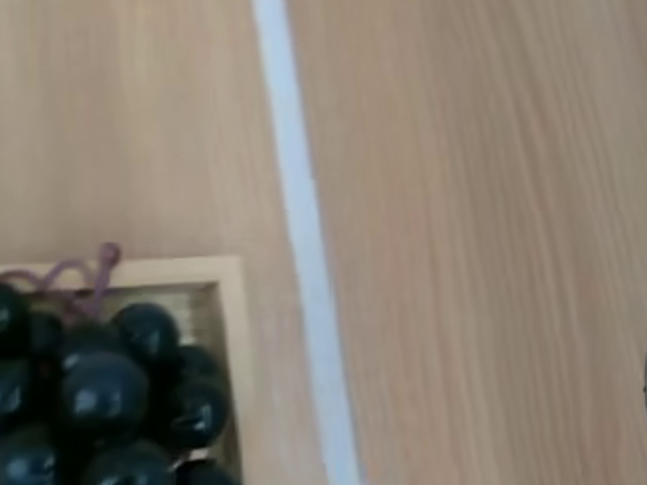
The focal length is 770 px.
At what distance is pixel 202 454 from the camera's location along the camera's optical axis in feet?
0.758

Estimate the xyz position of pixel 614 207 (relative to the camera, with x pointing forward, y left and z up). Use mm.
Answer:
(338, -118, 13)

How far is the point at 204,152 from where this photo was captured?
269 millimetres

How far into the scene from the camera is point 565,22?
0.354 metres

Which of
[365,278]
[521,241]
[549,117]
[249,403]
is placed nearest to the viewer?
[249,403]

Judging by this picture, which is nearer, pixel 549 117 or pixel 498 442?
pixel 498 442

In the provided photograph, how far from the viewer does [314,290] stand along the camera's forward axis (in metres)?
0.272

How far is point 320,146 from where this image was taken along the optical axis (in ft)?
0.947

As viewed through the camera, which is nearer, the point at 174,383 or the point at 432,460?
the point at 174,383

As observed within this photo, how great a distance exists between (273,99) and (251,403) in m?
0.115

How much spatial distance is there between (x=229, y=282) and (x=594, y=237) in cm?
16.7

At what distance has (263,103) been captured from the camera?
0.284 metres

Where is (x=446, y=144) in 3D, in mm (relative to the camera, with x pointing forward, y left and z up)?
(312, -46, 37)

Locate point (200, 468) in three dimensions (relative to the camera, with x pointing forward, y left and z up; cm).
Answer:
(18.9, 3.1, -5.8)

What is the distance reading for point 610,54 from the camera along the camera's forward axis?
0.360m

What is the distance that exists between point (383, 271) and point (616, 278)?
0.345 feet

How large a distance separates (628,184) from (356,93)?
0.127 m

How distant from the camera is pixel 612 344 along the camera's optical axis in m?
0.319

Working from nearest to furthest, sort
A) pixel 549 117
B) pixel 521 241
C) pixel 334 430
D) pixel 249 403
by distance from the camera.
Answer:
pixel 249 403 < pixel 334 430 < pixel 521 241 < pixel 549 117

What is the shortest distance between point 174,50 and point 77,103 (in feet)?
0.136

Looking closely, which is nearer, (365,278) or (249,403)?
(249,403)

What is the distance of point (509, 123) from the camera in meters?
0.327

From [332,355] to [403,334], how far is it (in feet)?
0.097
